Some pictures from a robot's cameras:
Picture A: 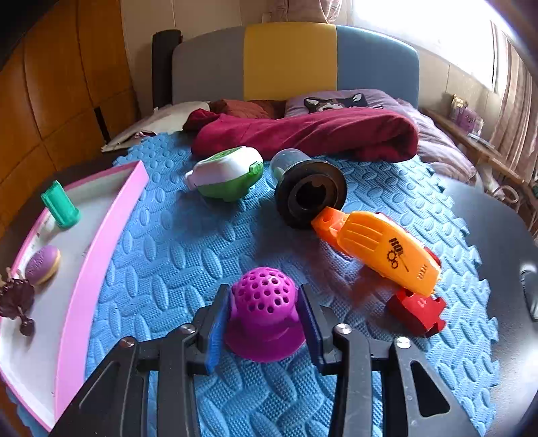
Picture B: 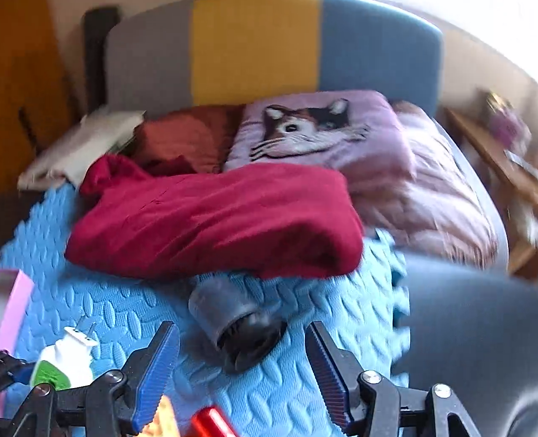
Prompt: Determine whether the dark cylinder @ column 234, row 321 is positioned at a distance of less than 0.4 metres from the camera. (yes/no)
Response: Yes

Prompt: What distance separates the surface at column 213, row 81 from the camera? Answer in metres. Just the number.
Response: 0.713

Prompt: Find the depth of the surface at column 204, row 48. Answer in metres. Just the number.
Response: 0.654

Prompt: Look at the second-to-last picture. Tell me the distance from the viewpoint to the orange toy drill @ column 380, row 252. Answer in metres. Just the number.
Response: 0.096

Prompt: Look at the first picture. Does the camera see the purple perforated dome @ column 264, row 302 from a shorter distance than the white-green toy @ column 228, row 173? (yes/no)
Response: Yes

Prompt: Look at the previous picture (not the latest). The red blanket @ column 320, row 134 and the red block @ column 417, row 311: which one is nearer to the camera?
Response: red block

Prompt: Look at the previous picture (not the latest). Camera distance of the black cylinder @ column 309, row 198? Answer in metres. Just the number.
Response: 0.155

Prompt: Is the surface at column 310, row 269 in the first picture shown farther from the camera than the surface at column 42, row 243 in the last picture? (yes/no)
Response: No

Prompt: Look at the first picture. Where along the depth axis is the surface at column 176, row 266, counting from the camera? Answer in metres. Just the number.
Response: 0.151

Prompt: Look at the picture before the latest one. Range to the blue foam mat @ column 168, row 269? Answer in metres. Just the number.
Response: 0.149

